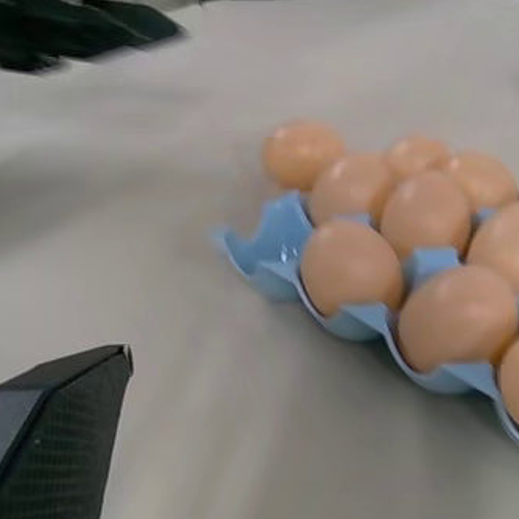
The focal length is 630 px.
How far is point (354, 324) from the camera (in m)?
0.242
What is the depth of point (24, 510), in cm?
6.5
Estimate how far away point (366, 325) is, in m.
0.239
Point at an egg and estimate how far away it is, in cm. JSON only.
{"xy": [459, 317], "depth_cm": 22.0}
